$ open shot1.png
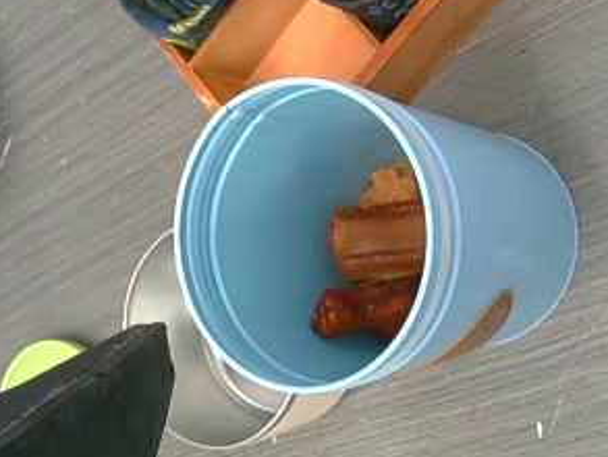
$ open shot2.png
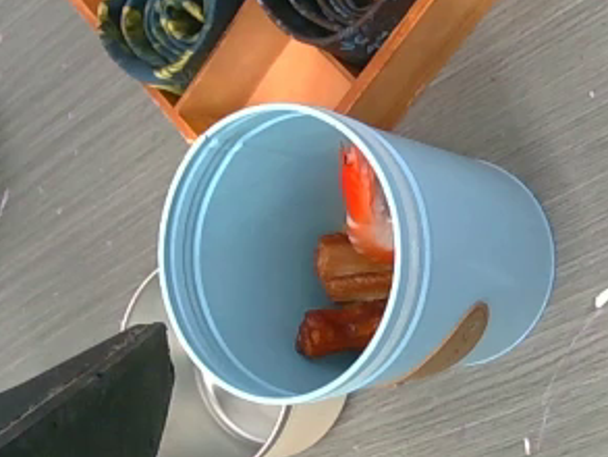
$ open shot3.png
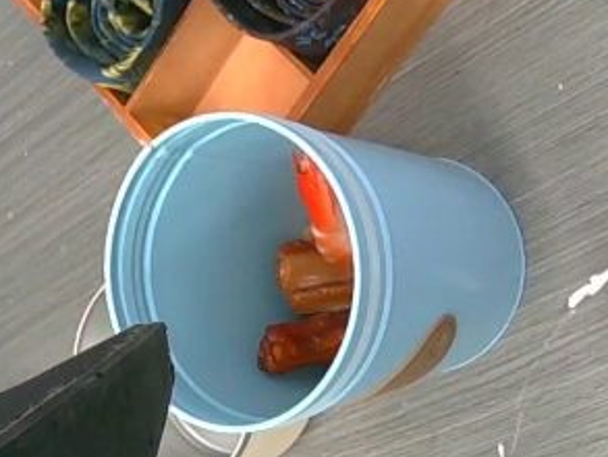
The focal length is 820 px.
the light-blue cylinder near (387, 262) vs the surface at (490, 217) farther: The surface at (490, 217).
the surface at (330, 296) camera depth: 34.0cm.
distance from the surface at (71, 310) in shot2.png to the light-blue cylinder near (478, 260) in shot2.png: 35.2cm.
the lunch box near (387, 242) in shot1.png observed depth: 34.4cm.
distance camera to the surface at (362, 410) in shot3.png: 41.7cm.
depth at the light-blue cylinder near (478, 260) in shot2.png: 30.4cm.
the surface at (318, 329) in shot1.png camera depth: 33.3cm.
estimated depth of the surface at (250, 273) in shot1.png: 32.2cm.
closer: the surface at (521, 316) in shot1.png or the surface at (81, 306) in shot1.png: The surface at (521, 316) in shot1.png.
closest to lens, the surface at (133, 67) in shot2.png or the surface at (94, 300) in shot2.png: The surface at (133, 67) in shot2.png.
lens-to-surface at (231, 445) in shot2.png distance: 45.7cm.
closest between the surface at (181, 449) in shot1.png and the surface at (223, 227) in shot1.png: The surface at (223, 227) in shot1.png.
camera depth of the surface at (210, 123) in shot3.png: 27.4cm.
